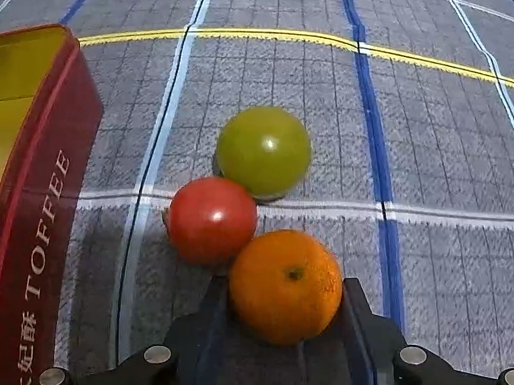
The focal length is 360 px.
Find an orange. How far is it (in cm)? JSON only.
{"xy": [285, 286], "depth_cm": 10.2}
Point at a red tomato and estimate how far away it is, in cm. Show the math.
Position in the image: (212, 219)
Edge pixels: (177, 252), (242, 187)
Size in pixels = √((242 − 177)² + (252 − 187)²) = 92 px
Actual size ≈ 3.2 cm
Distance from the camera = focal length × actual size ÷ size in pixels = 360 × 3.2 ÷ 92 = 12.5 cm
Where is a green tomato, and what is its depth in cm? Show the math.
Position in the image: (265, 150)
Edge pixels: (226, 123), (304, 177)
Size in pixels = √((304 − 226)² + (177 − 123)²) = 95 px
Actual size ≈ 3.5 cm
Distance from the camera = focal length × actual size ÷ size in pixels = 360 × 3.5 ÷ 95 = 13.3 cm
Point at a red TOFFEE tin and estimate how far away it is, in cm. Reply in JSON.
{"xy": [32, 219], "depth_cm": 10.3}
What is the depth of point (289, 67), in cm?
18.8
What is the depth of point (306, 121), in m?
0.171
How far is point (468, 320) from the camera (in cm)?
12.8
